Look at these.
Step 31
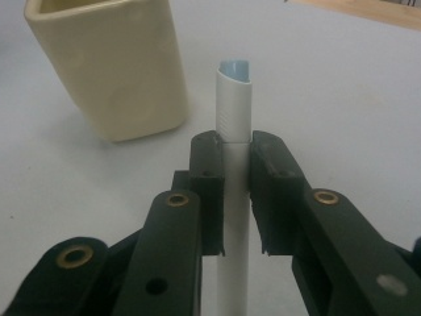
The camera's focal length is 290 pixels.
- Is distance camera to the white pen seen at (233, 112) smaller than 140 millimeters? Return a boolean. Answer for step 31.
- True
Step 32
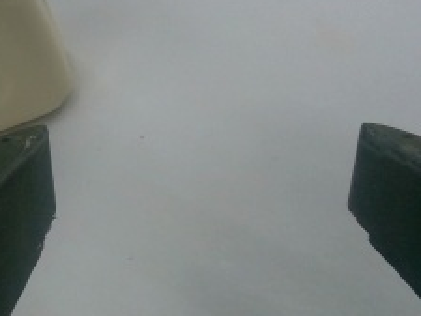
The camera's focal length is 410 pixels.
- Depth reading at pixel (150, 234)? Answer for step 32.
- 182 millimeters.
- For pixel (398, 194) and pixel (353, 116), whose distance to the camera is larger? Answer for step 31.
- Pixel (353, 116).
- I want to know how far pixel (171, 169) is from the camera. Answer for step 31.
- 217 millimeters.
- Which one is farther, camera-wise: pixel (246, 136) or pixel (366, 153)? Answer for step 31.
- Pixel (366, 153).
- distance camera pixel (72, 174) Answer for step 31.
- 222 millimeters.
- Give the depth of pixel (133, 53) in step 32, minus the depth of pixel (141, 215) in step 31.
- 60 millimeters.
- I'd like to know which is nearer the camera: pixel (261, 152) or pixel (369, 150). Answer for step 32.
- Pixel (369, 150).
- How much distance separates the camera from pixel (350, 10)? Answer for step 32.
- 262 millimeters.
